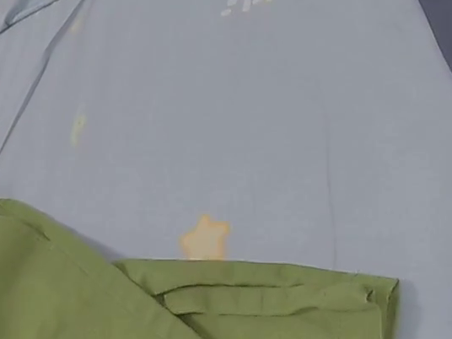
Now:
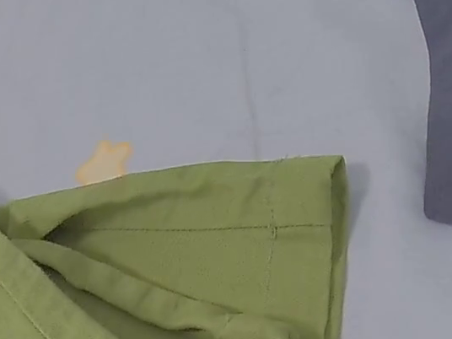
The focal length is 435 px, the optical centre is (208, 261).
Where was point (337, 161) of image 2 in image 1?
[396, 284]
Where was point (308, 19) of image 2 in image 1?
[385, 128]
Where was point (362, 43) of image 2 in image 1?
[428, 162]
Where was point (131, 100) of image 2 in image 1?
[230, 178]
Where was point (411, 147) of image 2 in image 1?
out of view
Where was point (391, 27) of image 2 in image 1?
out of view
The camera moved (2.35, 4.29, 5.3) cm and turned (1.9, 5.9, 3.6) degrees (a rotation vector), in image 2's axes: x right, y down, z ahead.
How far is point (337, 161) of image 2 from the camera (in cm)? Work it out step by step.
In image 1: (396, 284)
Lens distortion: too large to triangulate
Depth by eye ≈ 13.5 cm
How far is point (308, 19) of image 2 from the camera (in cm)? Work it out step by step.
In image 1: (385, 128)
Lens distortion: too large to triangulate
Depth by eye ≈ 19.1 cm
